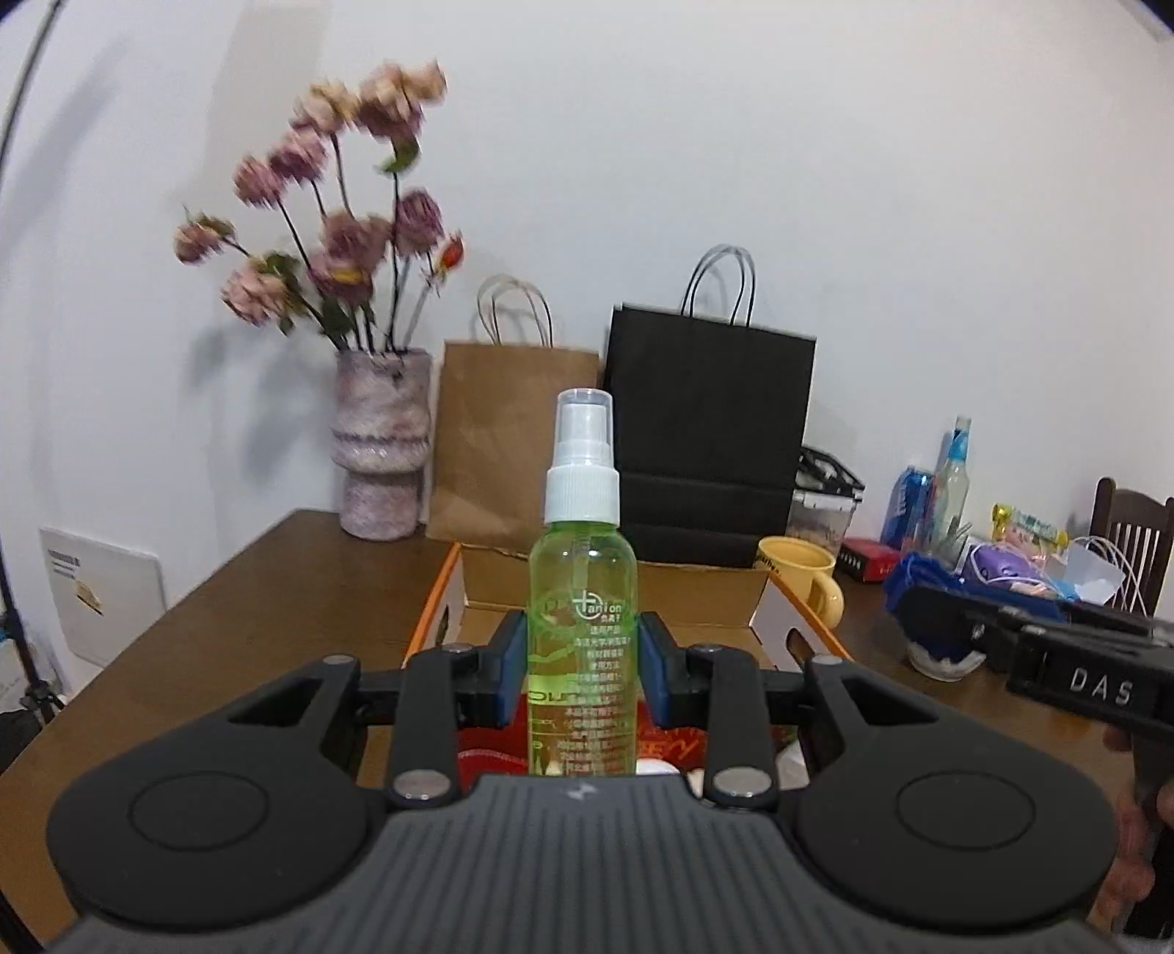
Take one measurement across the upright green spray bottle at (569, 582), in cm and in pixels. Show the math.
True span ≈ 2.9 cm
Edges: (530, 582), (637, 582)
Span in the image = 637 - 530 = 107 px
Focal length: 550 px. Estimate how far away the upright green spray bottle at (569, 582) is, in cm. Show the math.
Distance = focal length × true span / span in the image = 550 × 2.9 / 107 = 14.9 cm
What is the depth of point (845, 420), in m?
0.773
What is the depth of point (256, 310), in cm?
49.5
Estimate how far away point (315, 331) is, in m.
0.710
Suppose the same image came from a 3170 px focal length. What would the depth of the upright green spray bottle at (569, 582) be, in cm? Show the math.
Distance = focal length × true span / span in the image = 3170 × 2.9 / 107 = 85.9 cm
